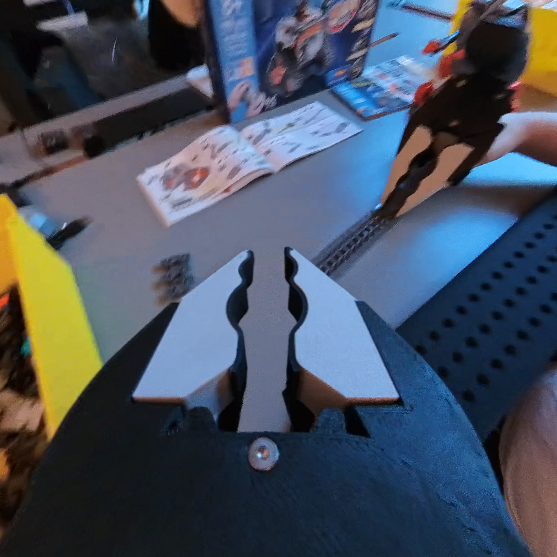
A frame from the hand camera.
1. As seen in the photo, which lies farther from the camera: the surface at 4,55 or the surface at 145,29?
the surface at 145,29
2. As seen in the photo, which lies farther from the camera: the surface at 242,122 or the surface at 141,298?
the surface at 242,122
3. As seen in the photo, which lies farther from the camera: the surface at 355,89 or the surface at 46,271?
the surface at 355,89
4. What depth would a depth sensor at the camera report for the surface at 171,388 (cm)? No need to be exact.
7cm
